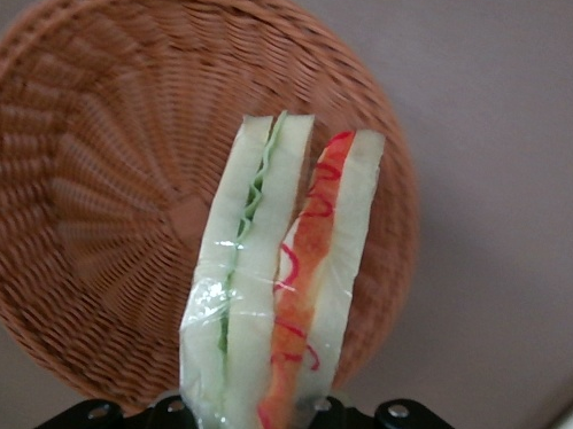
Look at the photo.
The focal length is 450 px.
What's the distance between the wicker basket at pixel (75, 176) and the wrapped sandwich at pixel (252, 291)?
Roughly 255 mm in a straight line.
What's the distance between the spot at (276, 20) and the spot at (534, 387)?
Roughly 313 mm in a straight line.
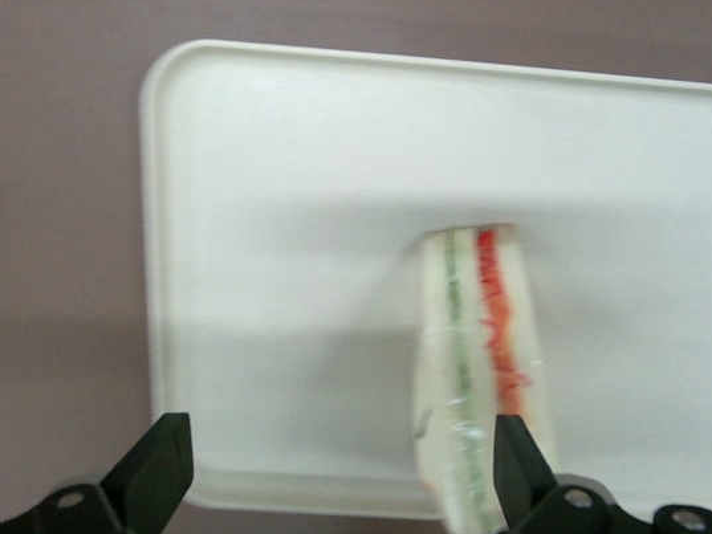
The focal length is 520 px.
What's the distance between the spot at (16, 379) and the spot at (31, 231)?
Roughly 93 mm in a straight line.
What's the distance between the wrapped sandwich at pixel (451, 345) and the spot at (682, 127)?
Roughly 169 mm in a straight line.
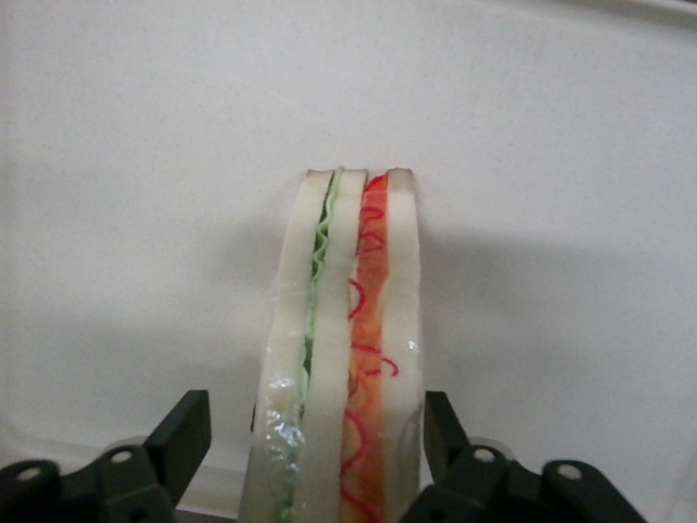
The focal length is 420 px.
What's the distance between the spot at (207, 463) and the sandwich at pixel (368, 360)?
Roughly 145 mm in a straight line.
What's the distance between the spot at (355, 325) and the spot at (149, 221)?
Roughly 115 mm in a straight line.
